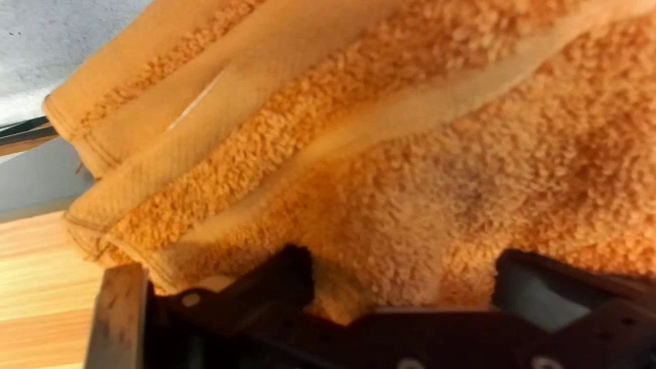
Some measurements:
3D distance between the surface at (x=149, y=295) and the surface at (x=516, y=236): 0.10 meters
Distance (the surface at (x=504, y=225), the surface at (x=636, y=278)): 0.04 meters
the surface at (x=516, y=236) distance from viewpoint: 0.11 meters
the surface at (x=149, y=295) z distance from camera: 0.10 meters
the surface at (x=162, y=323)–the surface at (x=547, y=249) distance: 0.11 meters
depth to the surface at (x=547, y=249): 0.11 meters
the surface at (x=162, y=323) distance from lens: 0.09 meters
